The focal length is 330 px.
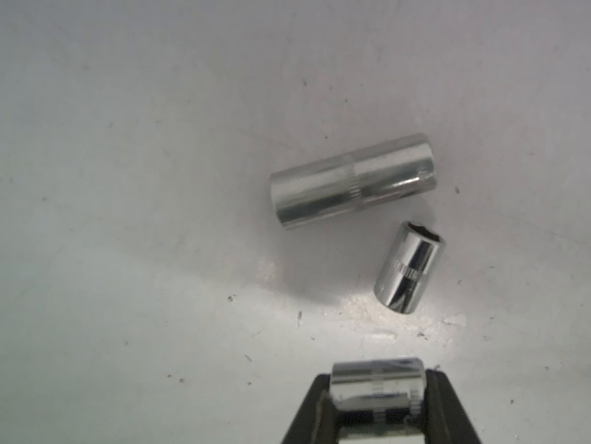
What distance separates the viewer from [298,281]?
0.118 m

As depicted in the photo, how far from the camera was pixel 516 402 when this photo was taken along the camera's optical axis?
127 millimetres

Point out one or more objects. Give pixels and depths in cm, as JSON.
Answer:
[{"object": "stubby socket", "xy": [411, 273], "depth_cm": 10.0}, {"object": "long socket", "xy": [352, 180], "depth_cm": 9.5}, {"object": "short chrome socket", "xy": [375, 377], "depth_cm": 7.9}]

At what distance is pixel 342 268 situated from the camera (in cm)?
11.6

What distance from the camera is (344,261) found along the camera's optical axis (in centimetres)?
11.5

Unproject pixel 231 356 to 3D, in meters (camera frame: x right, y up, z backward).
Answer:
(-0.021, -0.045, -0.130)

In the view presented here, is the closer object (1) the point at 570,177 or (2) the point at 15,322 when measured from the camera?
(1) the point at 570,177

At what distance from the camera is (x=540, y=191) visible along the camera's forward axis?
97 millimetres

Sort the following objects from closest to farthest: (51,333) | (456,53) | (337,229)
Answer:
(456,53) < (337,229) < (51,333)

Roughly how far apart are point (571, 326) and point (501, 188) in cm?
6.5

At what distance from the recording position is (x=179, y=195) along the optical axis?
0.111 m

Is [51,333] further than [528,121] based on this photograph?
Yes

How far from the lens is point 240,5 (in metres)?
0.091

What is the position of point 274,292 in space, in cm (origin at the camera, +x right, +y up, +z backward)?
(-0.6, -2.3, -12.0)

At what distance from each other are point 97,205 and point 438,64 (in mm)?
109

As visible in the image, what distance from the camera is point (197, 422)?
0.141m

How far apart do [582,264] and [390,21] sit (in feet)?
0.348

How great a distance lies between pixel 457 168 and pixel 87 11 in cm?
11.1
